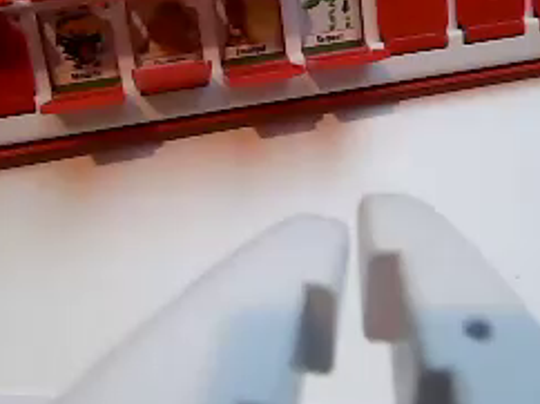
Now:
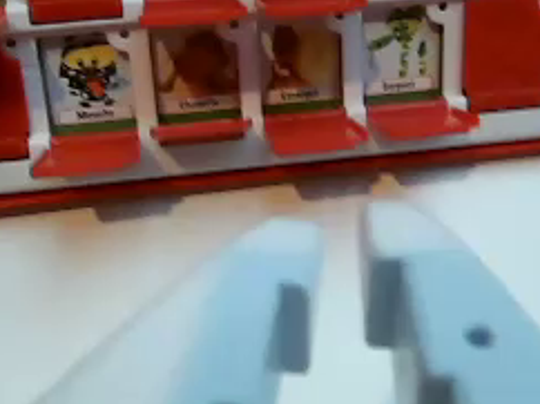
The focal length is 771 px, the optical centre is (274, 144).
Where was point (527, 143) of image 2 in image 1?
[438, 79]
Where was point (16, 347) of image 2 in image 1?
[34, 262]
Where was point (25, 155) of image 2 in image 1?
[32, 110]
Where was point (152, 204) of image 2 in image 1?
[139, 147]
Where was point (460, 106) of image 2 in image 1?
[380, 50]
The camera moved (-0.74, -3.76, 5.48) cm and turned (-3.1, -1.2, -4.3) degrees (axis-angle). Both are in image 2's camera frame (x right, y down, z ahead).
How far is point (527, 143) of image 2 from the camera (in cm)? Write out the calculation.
In image 1: (438, 79)
Lens distortion: small
Without the rotation = (438, 79) rotated by (3.1, 1.2, 4.3) degrees = (462, 50)
Parallax in y = 50 - 143 = -93 px
Pixels from centre = 50 - 144 = -94 px
Depth = (focal length * move down - pixels from centre * move ahead) / parallax = (771 * (-3.76) - (-94) * 5.48) / (-93) = (-2898.96 - (-515.12)) / (-93) = -2383.84 / (-93) = 25.6 cm
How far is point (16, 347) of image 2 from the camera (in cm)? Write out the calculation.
In image 1: (34, 262)
Lens distortion: small
Without the rotation = (34, 262) rotated by (3.1, 1.2, 4.3) degrees = (47, 202)
Parallax in y = 202 - 347 = -145 px
Pixels from centre = 202 - 144 = 58 px
Depth = (focal length * move down - pixels from centre * move ahead) / parallax = (771 * (-3.76) - 58 * 5.48) / (-145) = (-2898.96 - 317.84) / (-145) = -3216.8 / (-145) = 22.2 cm
